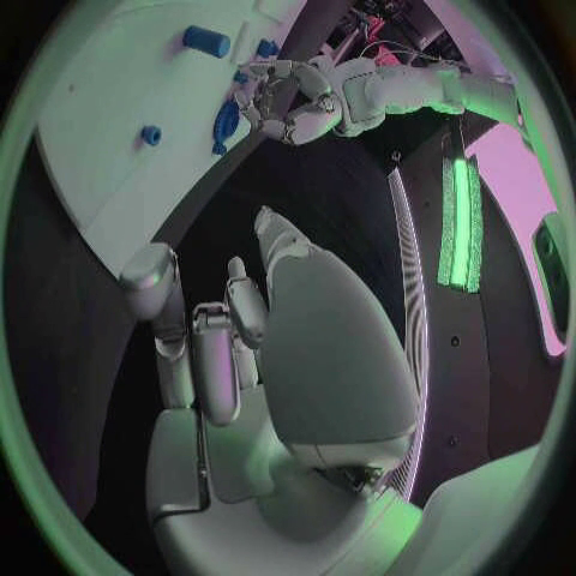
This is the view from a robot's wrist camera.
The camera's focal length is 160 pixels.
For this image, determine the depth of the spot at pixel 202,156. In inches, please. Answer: Roughly 8.4 in from the viewpoint.
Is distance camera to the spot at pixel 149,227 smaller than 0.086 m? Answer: no
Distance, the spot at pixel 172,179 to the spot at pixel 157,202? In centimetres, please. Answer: Just about 3.2 cm.
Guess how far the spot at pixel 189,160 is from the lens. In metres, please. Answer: Roughly 0.185 m.
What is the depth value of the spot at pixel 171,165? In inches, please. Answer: Looks like 6.0 in.
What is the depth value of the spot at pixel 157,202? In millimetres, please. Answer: The camera is 164 mm from the spot at pixel 157,202.
